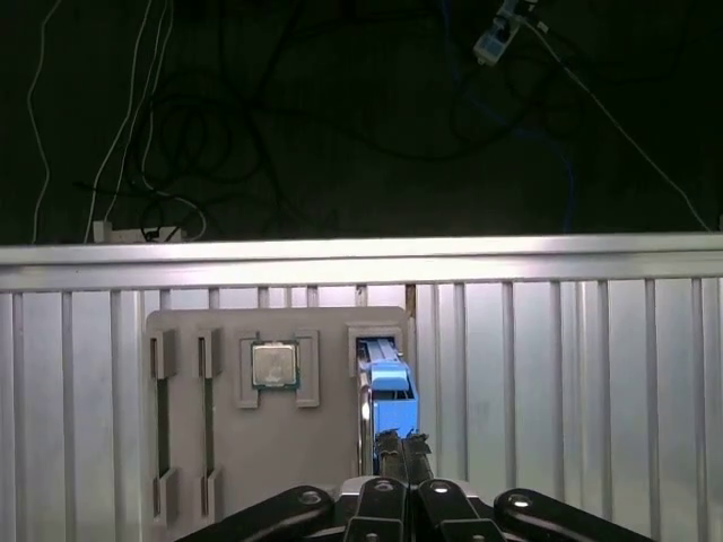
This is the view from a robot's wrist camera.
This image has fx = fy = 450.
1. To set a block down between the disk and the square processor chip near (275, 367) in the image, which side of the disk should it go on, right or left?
left
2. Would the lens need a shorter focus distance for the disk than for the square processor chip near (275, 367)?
yes
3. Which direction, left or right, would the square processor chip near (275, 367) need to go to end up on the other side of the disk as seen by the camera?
right
